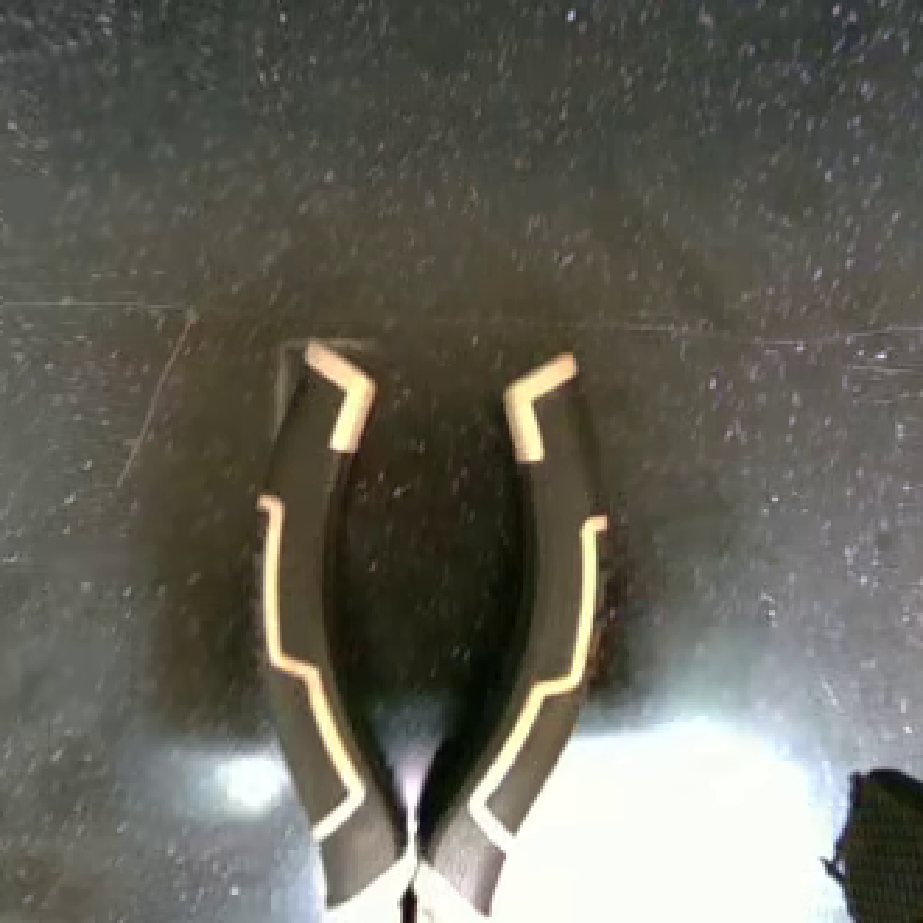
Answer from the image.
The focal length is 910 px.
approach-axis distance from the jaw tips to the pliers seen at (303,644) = 1.9 inches
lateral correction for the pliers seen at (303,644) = left by 0.7 inches
